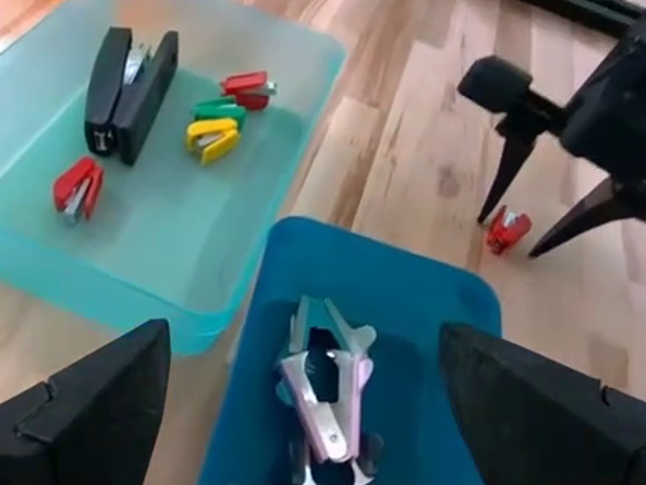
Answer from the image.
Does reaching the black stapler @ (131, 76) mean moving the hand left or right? Left
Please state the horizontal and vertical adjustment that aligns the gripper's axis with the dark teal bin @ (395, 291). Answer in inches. Right: 2.7 inches, down: 2.2 inches
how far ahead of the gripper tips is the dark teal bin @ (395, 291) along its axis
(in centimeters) About 16.6 centimeters
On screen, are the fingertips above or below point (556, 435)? Above
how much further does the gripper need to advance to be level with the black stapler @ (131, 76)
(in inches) About 11.3 inches
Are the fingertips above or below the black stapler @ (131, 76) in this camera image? Below
